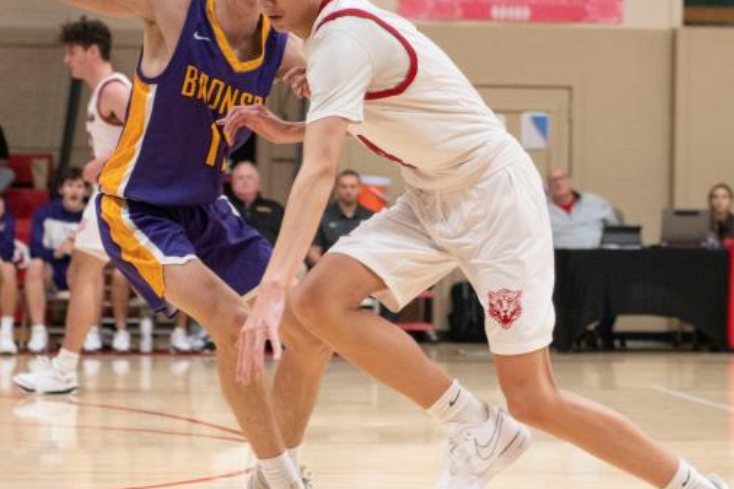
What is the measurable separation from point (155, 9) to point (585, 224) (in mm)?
9563

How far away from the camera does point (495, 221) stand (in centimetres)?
374

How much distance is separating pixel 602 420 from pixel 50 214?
9249mm

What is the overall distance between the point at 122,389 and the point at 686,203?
7.85m

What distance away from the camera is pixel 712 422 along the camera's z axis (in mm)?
7368

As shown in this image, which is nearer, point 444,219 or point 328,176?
point 328,176

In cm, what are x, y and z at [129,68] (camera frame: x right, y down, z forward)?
(-254, -188, 1590)

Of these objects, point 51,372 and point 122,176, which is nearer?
point 122,176

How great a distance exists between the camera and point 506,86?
14757 millimetres

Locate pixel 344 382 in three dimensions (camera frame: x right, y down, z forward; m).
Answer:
(-0.15, 0.90, 9.85)

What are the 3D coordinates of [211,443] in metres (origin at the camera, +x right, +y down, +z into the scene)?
(-0.67, 0.85, 6.38)

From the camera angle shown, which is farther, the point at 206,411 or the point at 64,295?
the point at 64,295

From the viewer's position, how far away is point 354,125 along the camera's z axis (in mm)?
3438

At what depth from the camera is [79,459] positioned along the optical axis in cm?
581

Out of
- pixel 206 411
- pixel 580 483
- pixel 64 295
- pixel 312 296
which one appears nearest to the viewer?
pixel 312 296

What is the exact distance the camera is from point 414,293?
3.84 metres

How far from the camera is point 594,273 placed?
40.3 ft

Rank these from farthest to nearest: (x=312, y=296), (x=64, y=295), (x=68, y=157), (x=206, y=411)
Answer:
(x=68, y=157) > (x=64, y=295) > (x=206, y=411) > (x=312, y=296)

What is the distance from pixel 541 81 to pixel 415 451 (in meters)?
9.10

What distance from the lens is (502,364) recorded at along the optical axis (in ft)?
12.0

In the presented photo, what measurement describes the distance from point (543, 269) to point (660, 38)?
11.7 metres

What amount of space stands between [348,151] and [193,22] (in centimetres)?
1034

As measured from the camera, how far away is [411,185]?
3.92m
